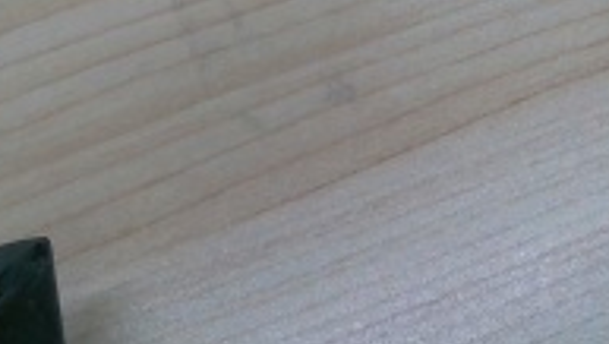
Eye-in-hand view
Query: What's the distance from my viewpoint to the spot at pixel <194, 80> (millimeters)?
Result: 123
Query: What's the distance from my viewpoint to the spot at pixel <260, 140> (millimeters)?
Result: 117
Query: What's the distance from my viewpoint to the spot at pixel <569, 203> (millimeters)?
Result: 109
Query: What's the distance from my viewpoint to the spot at pixel <257, 339> (millimeters)?
Result: 100
Query: What's the distance from my viewpoint to the spot at pixel <74, 17> (millimeters)?
Result: 131
